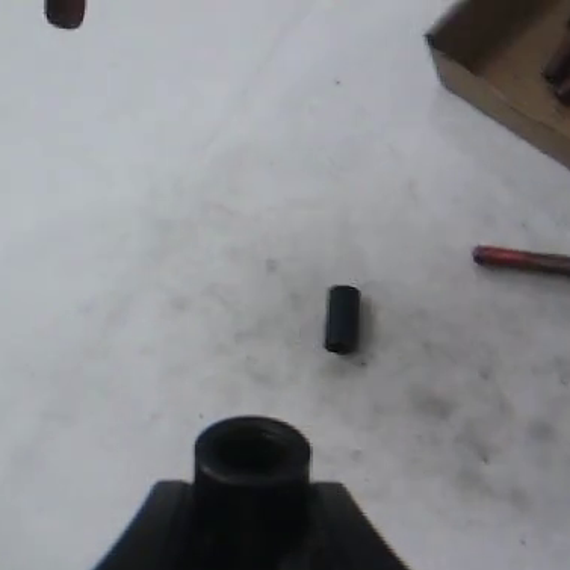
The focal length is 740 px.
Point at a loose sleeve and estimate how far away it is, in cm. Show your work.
Location: (343, 321)
Endpoints: (340, 354), (344, 285)
Apparent size = sqrt((344 - 340)^2 + (354 - 285)^2) = 69 px
True size ≈ 3.8 cm
Depth = focal length * true size / apparent size = 740 * 3.8 / 69 = 40.8 cm
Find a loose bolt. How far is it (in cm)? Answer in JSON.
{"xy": [552, 266], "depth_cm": 36.6}
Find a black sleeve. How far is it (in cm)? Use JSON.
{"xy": [248, 455], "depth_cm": 11.4}
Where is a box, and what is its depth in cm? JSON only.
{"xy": [540, 129], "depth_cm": 38.0}
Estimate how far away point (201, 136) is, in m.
0.511
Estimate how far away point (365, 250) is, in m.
0.424
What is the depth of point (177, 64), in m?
0.548
